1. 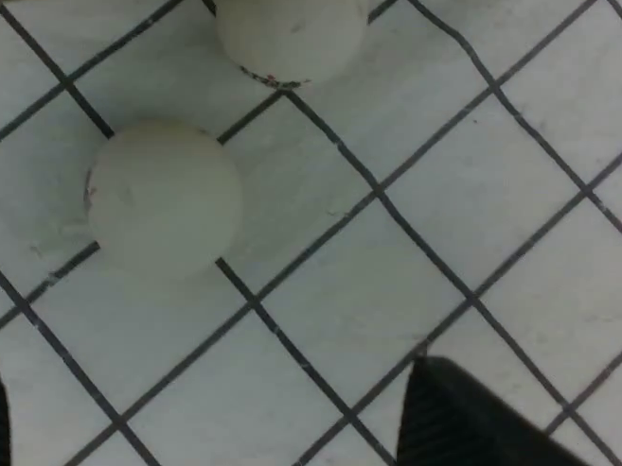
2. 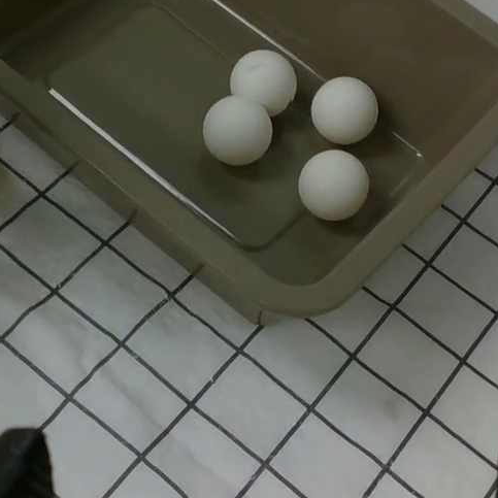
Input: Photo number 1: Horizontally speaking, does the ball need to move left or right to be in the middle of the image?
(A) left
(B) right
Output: B
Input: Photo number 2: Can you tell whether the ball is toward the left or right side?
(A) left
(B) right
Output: B
